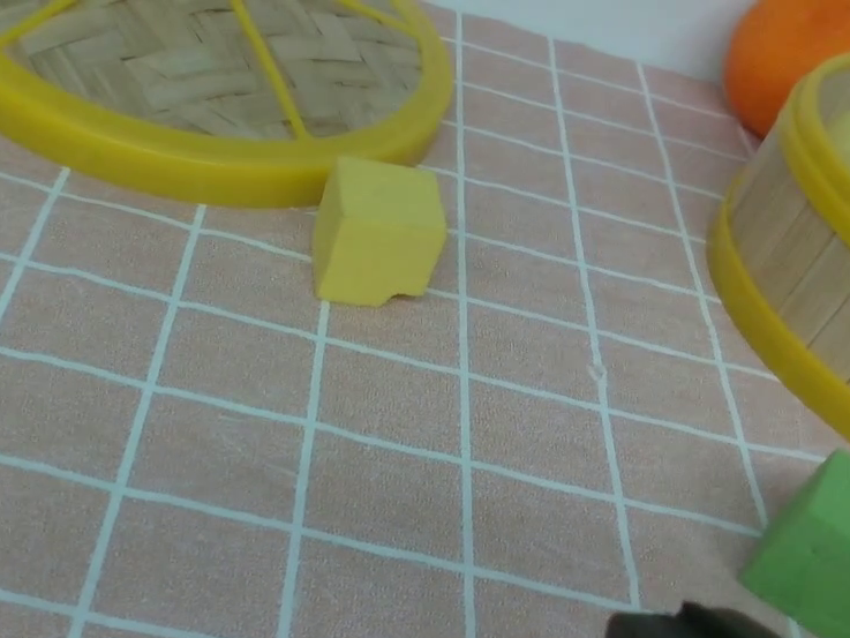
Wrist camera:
Distance of the green cube near (847, 555) from the lens?
A. 155.0 centimetres
B. 49.4 centimetres
C. 27.9 centimetres
D. 87.5 centimetres

C.

Looking at the yellow cube near (380, 217), how wide is it?
A. 8.2 centimetres
B. 16.1 centimetres
C. 4.2 centimetres
D. 2.2 centimetres

C.

Roughly how far is the yellow cube near (380, 217) from the green cube near (847, 555) in the actual scene?
A. 16.2 centimetres
B. 7.4 centimetres
C. 3.4 centimetres
D. 1.5 centimetres

A.

